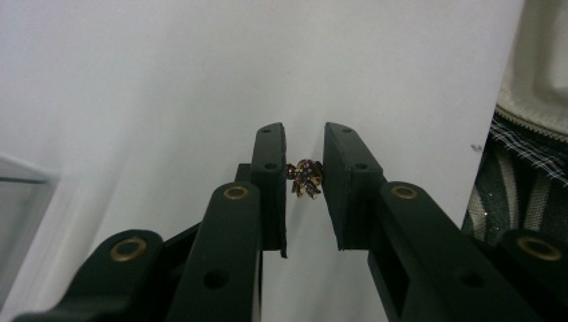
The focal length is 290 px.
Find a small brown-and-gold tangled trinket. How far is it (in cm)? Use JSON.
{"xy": [306, 173], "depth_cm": 12.2}
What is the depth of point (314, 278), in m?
0.127
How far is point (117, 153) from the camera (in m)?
0.136
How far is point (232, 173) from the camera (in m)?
0.133
